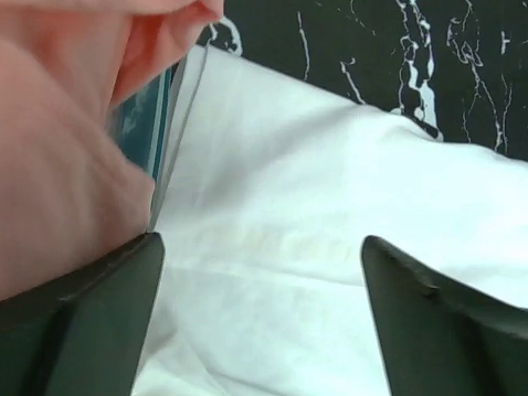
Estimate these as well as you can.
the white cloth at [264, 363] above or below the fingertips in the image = below
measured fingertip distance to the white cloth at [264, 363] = 122 millimetres
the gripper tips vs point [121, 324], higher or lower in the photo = higher
